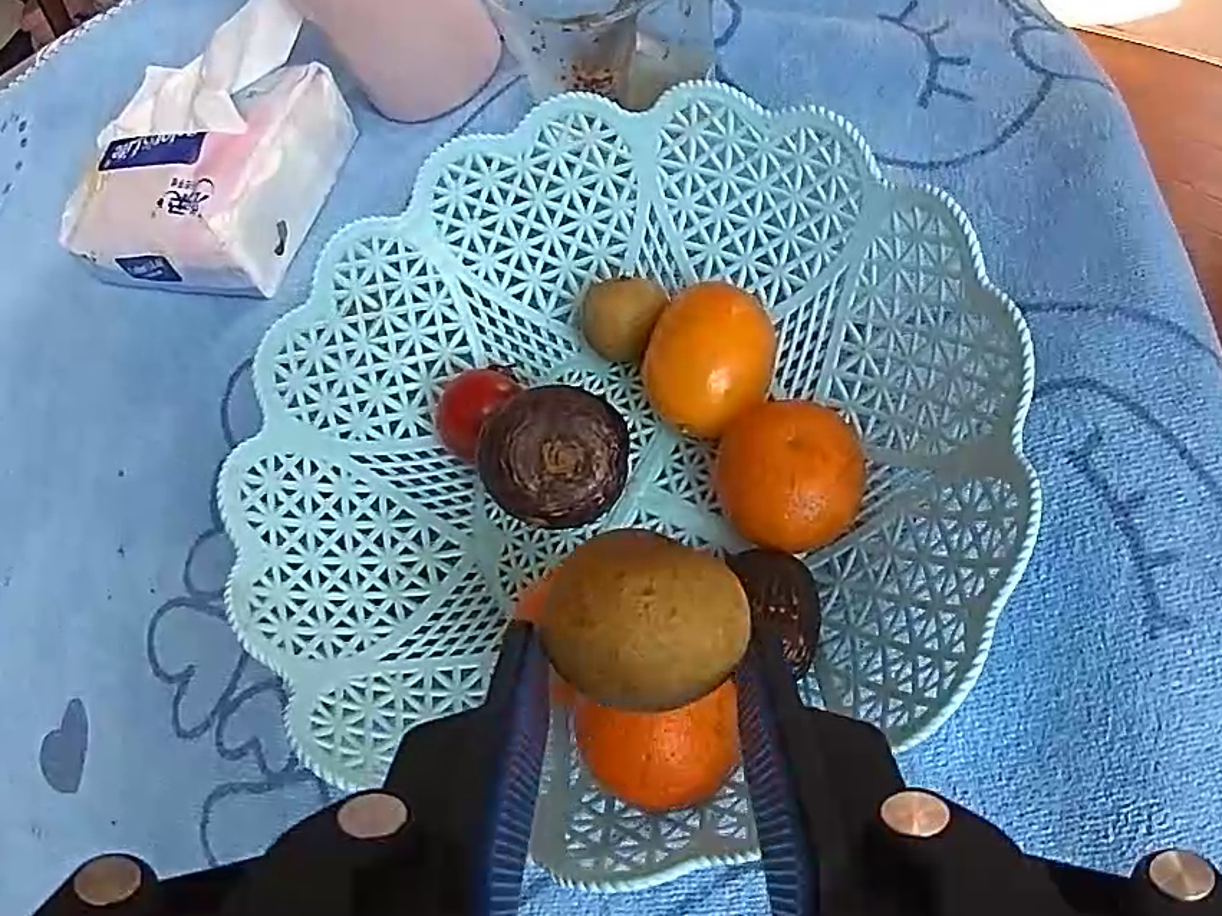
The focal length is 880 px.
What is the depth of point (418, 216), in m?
0.27
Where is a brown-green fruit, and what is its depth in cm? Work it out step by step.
Position in the image: (641, 619)
Edge pixels: (547, 587), (738, 661)
Size in pixels = √((738 - 547)² + (661 - 587)²) = 205 px
Actual size ≈ 2.7 cm
Depth = focal length · actual size / size in pixels = 880 · 2.7 / 205 = 11.6 cm
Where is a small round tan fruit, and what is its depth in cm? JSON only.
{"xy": [616, 309], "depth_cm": 25.5}
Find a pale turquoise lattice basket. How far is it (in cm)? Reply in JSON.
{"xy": [376, 580], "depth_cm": 24.9}
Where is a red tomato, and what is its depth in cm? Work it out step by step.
Position in the image: (473, 392)
Edge pixels: (445, 443), (496, 367)
Size in pixels = √((496 - 445)² + (443 - 367)²) = 92 px
Actual size ≈ 2.8 cm
Depth = focal length · actual size / size in pixels = 880 · 2.8 / 92 = 26.8 cm
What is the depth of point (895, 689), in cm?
18.5
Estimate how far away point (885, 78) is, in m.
0.29
